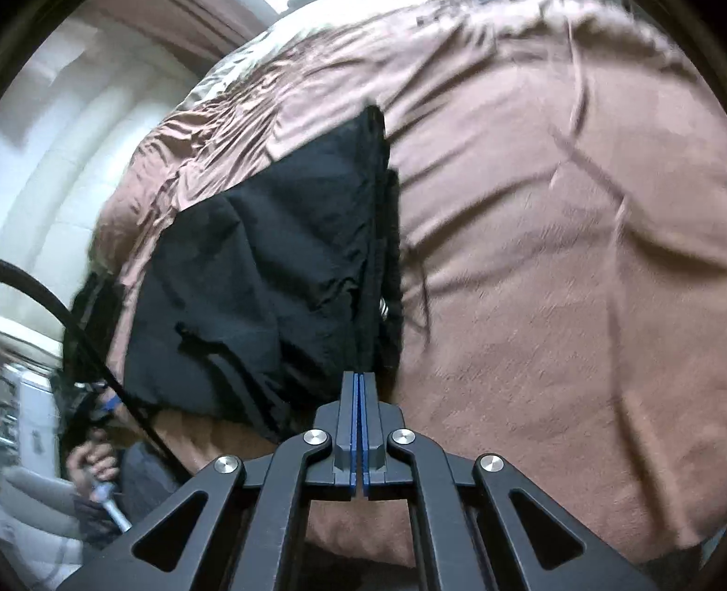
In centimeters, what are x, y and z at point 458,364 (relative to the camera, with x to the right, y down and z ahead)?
(5.5, 3.9, 16.2)

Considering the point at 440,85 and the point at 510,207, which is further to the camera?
the point at 440,85

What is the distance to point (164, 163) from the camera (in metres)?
0.759

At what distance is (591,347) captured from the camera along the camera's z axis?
0.125m

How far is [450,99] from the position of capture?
0.827ft

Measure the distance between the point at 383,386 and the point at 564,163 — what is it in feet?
0.673

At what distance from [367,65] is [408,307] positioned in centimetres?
41.6

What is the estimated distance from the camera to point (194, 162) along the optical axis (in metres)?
0.620

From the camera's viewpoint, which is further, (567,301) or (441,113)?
(441,113)

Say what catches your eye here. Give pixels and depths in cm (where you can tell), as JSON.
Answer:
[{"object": "drawstring", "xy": [423, 292], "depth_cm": 19.0}, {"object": "white headboard", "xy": [58, 155]}, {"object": "pants", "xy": [267, 272], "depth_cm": 21.7}, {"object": "black cable", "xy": [52, 300]}]

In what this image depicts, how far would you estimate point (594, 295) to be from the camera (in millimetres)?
132

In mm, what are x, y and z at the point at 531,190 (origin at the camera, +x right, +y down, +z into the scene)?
(116, -73, 171)

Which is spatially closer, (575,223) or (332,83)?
(575,223)

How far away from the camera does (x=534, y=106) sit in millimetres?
195

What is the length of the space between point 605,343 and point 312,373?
0.568ft

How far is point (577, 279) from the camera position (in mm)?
140

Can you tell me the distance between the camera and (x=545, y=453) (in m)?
0.118
